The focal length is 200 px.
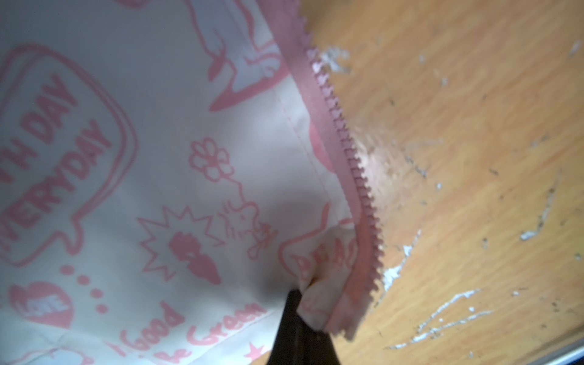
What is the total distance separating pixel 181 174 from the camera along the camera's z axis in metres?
0.070

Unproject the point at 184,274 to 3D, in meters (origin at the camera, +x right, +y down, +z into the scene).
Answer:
(-0.048, 0.034, 0.084)

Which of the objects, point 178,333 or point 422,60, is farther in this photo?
point 178,333

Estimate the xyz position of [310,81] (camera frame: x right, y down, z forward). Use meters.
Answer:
(0.003, -0.030, 0.063)

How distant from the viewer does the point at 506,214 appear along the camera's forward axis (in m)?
0.087

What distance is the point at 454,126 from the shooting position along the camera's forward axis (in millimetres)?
72

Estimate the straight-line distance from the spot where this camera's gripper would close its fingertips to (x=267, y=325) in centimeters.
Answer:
2.0

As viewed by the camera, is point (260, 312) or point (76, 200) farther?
point (260, 312)

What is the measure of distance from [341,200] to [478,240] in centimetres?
6.8

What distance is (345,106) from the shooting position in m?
0.068

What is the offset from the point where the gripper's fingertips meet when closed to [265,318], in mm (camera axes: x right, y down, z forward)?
(-16, 7, 2)

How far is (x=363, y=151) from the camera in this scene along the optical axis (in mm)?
74

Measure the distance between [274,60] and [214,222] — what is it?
5.6 centimetres

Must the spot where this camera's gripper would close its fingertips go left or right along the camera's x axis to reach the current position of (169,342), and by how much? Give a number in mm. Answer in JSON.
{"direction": "left", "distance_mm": 61}

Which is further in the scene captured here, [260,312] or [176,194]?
[260,312]

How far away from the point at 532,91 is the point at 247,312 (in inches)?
5.33

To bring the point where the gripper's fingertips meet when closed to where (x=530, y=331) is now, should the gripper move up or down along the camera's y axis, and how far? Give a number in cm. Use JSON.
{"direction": "down", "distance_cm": 2.8}

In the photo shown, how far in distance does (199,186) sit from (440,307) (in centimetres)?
12.7

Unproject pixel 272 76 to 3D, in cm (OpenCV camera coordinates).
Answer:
(-0.9, -3.1, 6.2)

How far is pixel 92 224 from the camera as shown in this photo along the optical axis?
0.240 feet

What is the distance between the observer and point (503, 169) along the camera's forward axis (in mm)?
79

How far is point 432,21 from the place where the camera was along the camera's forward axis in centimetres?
6.0

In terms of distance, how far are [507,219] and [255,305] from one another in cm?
11.6

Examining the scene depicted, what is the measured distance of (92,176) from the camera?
68 millimetres

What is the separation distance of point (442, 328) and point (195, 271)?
0.131 meters
